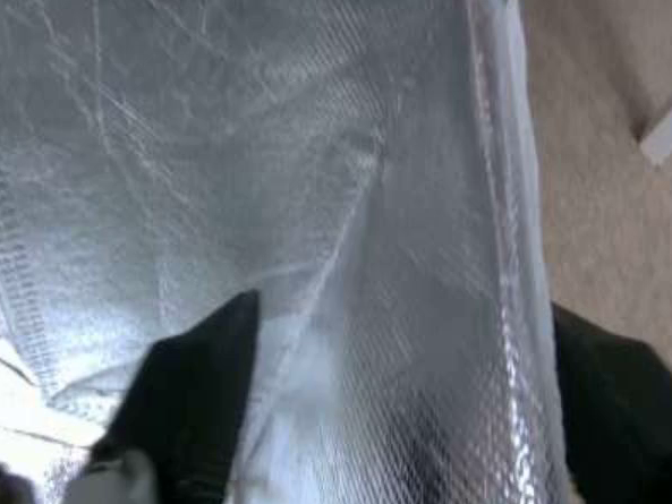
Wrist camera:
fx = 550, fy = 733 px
Which is farther away in this picture, pixel (643, 103) or pixel (571, 159)?
Answer:
pixel (643, 103)
Compared to pixel (601, 290), how much farther from the lens is pixel (588, 80)? In mm, please. Just the number.
Answer:
156
I want to know how far pixel (598, 130) is from the camera. In mm, please. Just the number.
Answer:
609
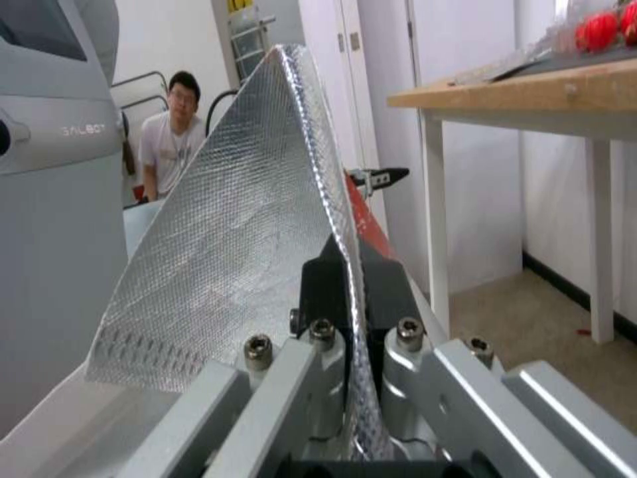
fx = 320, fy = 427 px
Which is farther away in this picture, pixel (506, 267) or pixel (233, 162)?
Answer:
pixel (506, 267)
I want to know how far pixel (490, 244) is from the camera. In mm, please. Just the number.
Answer:
1423
